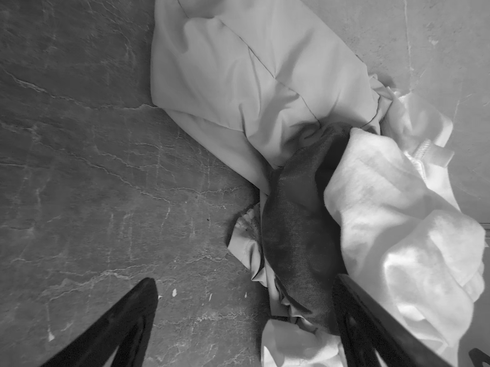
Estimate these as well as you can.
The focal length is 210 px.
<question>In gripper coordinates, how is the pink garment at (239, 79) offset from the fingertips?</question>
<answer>It's 0.4cm to the left, 7.7cm up and 13.7cm forward.</answer>
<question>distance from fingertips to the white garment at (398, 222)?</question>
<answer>13.1cm away.</answer>
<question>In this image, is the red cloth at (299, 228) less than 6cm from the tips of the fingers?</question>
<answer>no</answer>
